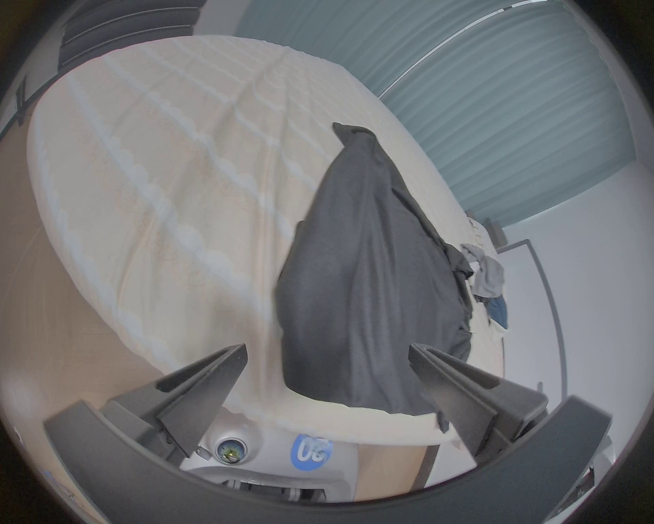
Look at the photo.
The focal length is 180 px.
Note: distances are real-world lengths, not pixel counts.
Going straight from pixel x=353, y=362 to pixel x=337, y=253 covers 0.107 m.
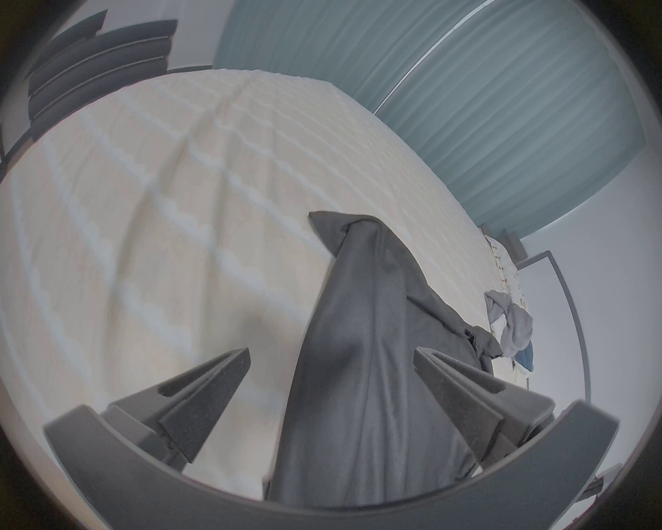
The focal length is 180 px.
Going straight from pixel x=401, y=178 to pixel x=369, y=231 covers 0.375 m.
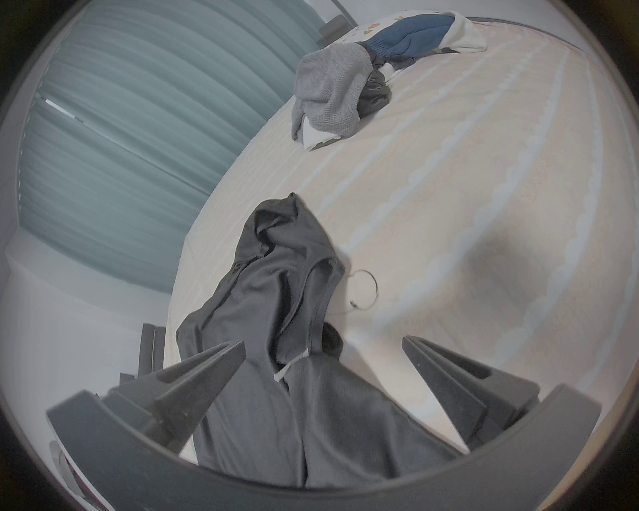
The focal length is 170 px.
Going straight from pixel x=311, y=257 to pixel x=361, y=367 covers 0.104 m.
